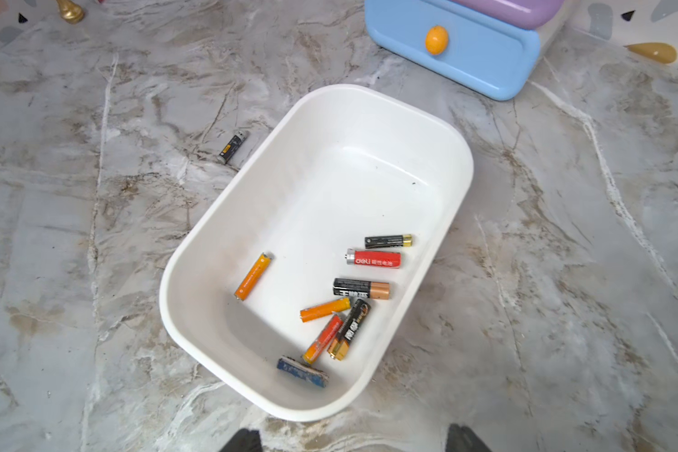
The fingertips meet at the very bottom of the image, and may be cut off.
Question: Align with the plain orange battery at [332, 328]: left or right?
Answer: left

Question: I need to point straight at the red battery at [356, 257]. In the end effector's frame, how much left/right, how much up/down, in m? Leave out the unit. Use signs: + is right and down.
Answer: (-0.001, 0.027)

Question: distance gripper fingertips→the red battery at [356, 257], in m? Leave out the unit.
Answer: 0.190

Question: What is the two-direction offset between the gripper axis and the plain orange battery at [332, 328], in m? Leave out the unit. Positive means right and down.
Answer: (-0.021, 0.067)

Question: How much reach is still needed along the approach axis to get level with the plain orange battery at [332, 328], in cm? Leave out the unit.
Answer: 14.5

